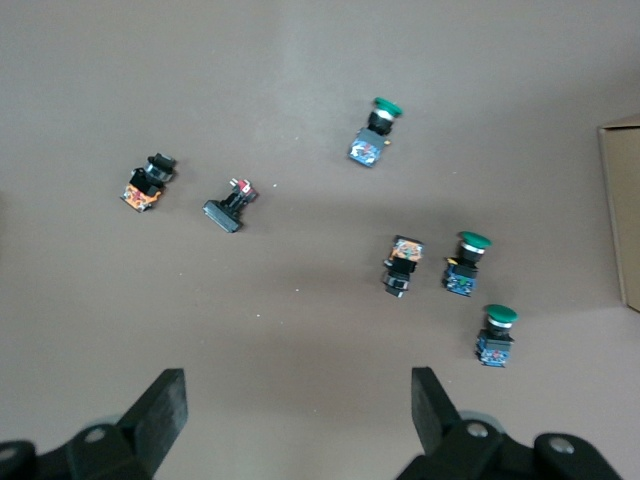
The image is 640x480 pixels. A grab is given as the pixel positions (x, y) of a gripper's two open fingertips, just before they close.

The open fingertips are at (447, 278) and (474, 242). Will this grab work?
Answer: No

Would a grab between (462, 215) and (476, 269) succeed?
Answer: No

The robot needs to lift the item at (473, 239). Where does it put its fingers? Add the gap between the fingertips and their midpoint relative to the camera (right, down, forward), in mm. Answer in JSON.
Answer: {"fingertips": [[439, 254], [481, 266]], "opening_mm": 58, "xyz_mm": [181, 25, 507]}

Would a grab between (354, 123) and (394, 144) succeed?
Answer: Yes

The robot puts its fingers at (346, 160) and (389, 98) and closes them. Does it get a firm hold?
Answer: Yes

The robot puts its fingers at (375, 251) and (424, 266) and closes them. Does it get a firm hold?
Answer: Yes

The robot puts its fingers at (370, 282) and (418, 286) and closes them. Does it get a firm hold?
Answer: Yes

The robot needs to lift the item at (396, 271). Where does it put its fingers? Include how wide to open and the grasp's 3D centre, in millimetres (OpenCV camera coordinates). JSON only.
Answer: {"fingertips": [[377, 256], [418, 270]], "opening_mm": 58, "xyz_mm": [100, 30, 513]}

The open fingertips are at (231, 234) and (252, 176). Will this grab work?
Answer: Yes

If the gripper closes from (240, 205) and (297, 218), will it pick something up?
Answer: No

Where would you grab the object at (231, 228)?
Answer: [[202, 196], [258, 210]]

